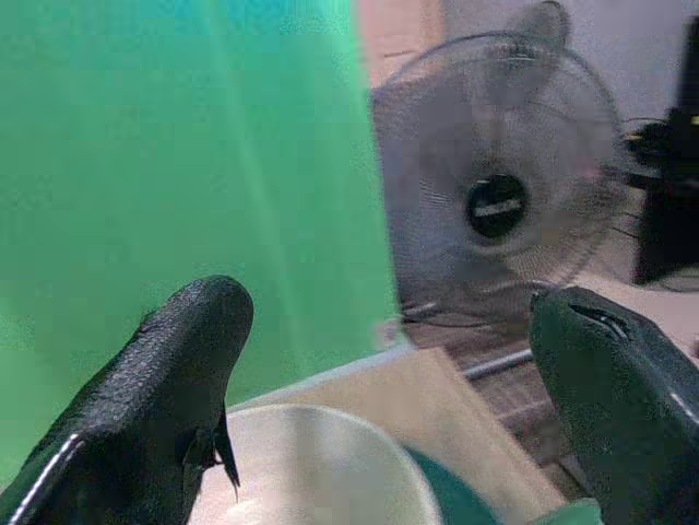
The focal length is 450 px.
From the lens, the surface at x=184, y=119 is about 27.9 cm away.
The depth of the surface at x=460, y=294 minus the depth of the surface at x=347, y=111 comes out to 49.9 cm.
Between the surface at x=277, y=149 and the surface at x=595, y=496, the one that comes first in depth is the surface at x=595, y=496.
Relative to the camera, the surface at x=417, y=103 sits at a depth of 61.1 cm.
The estimated depth of the surface at x=98, y=50 from the camera is 25.4 cm.
